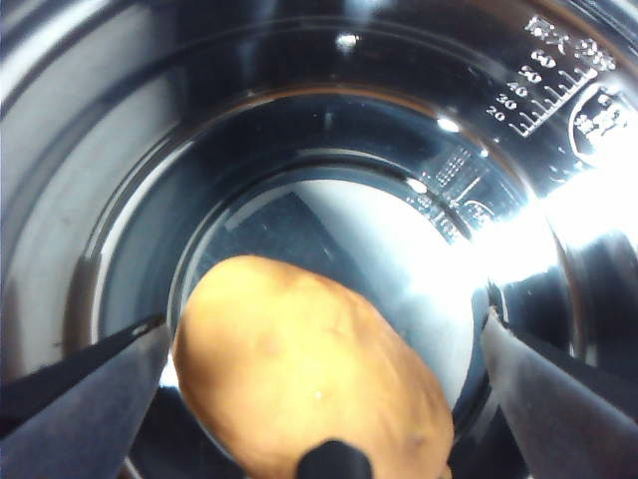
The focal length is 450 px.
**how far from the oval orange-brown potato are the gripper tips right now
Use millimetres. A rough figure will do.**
23 mm

